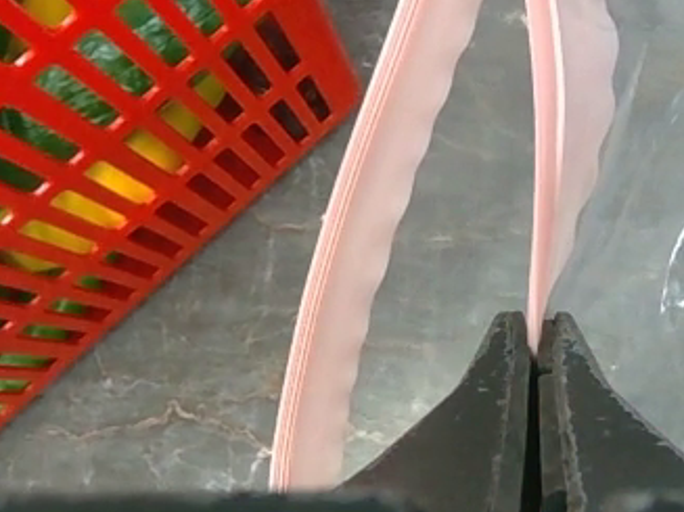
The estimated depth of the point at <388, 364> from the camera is 38.7 centimetres.
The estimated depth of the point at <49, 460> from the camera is 43.1 centimetres.
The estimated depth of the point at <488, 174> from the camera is 39.3 centimetres.
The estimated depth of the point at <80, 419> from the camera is 43.1 centimetres.
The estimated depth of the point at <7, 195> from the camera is 30.9 centimetres.
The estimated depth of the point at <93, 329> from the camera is 41.5 centimetres.
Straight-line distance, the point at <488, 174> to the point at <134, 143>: 14.4 centimetres.
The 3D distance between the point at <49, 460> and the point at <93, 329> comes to 6.4 centimetres.
